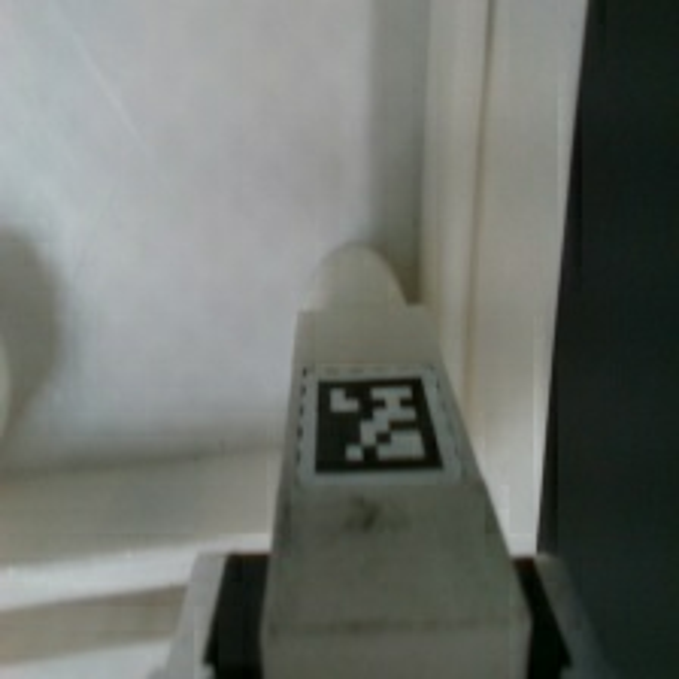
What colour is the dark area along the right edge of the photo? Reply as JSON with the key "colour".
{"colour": "black"}
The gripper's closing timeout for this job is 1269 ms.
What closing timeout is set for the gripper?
1269 ms
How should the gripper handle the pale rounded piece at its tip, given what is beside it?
Move it slowly and keep it clear of the raised edge just to its right.
How far away does the panel at x=183, y=244 sit from the point where this was shot?
roughly 135 millimeters
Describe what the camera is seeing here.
A pale gripper part with a printed marker on it reaches over a smooth whitish surface bordered by raised cream-coloured edges. A rounded pale tip shows just past the end of the gripper, and part of another pale rounded thing is cut off at the left. The right side of the view is very dark.
